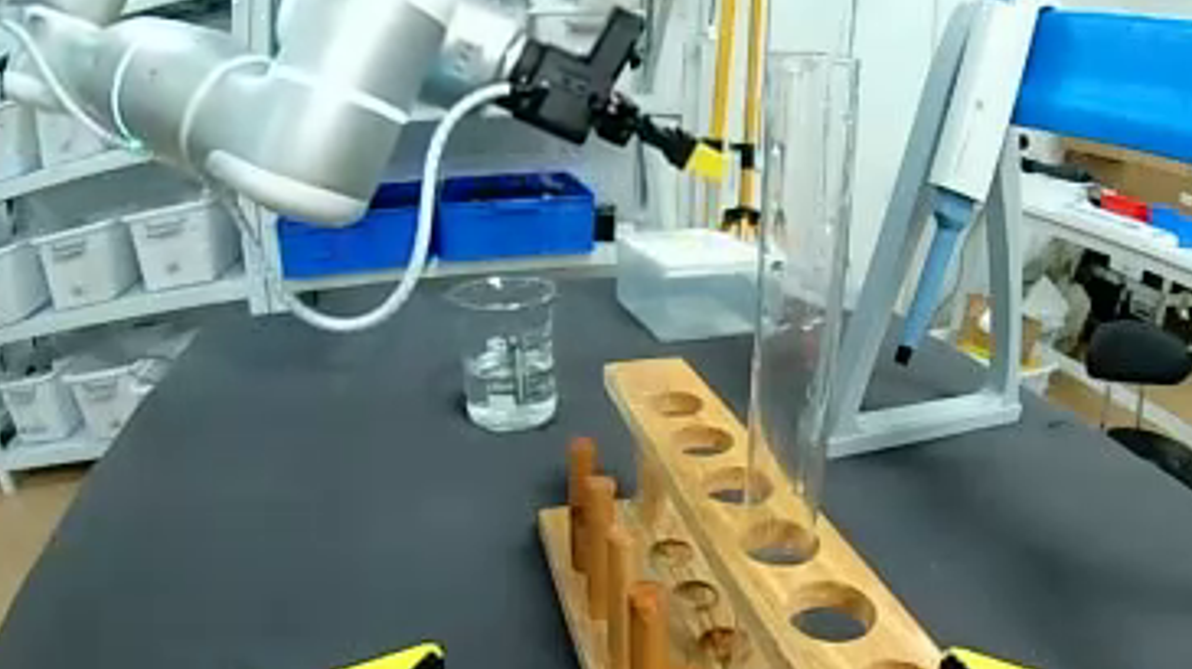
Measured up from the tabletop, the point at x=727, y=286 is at 40 mm.
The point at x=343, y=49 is 236 mm above the tabletop.
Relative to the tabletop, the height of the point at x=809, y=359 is 139 mm.
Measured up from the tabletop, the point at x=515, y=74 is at 214 mm.
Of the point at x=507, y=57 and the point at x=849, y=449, the point at x=507, y=57 is higher.
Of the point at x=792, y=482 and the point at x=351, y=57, the point at x=351, y=57 is higher.
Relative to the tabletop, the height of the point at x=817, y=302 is 154 mm.
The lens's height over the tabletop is 200 mm.
